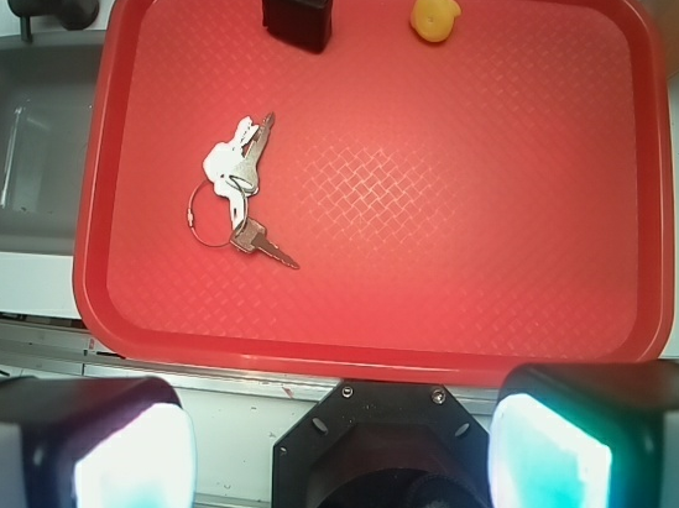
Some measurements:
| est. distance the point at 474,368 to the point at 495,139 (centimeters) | 16.6 |
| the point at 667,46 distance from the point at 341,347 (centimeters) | 33.9 |
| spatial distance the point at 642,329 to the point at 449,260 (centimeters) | 14.8 |
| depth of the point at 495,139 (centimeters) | 30.0 |
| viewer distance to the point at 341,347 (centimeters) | 28.4 |
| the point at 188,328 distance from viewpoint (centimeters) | 28.6 |
